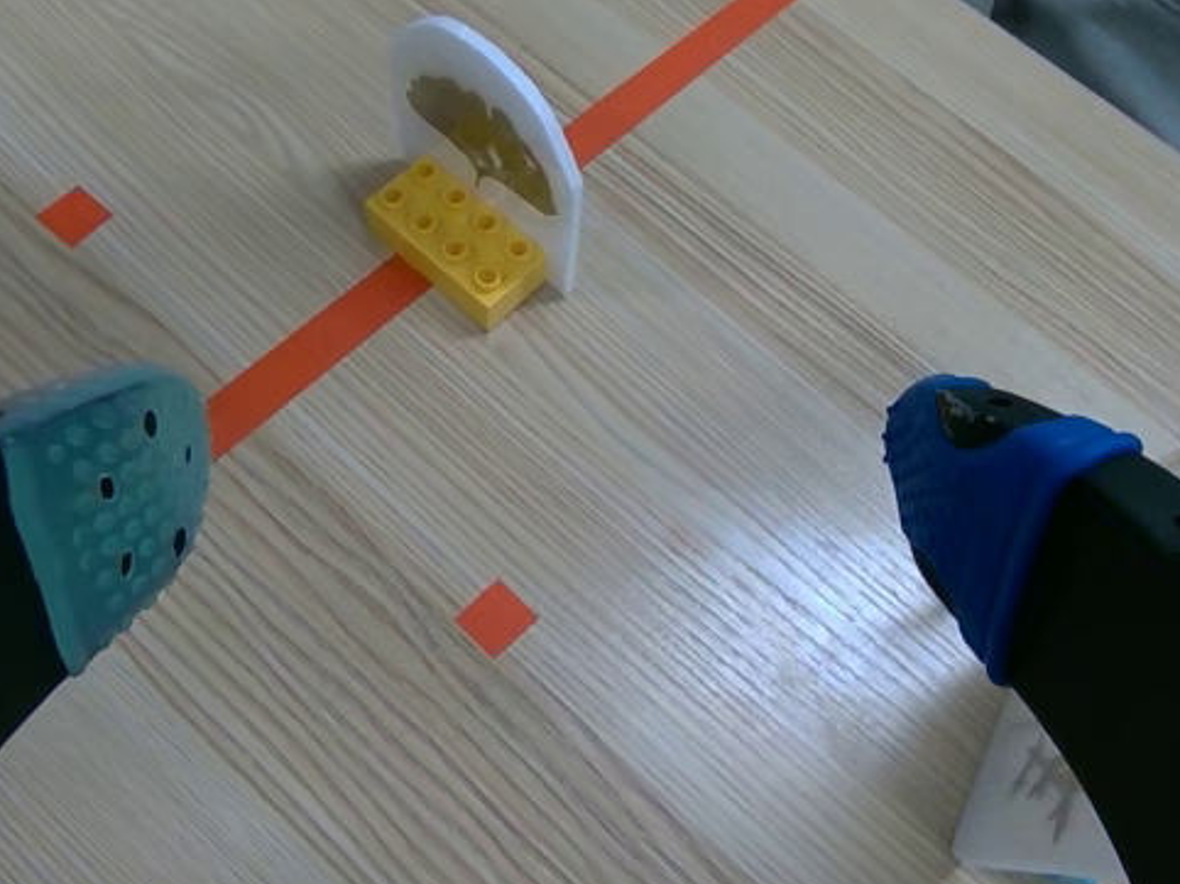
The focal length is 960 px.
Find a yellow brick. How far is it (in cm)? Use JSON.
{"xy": [451, 236], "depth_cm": 36.0}
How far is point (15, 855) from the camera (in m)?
0.266
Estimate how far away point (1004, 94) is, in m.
0.487
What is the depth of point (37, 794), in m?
0.273
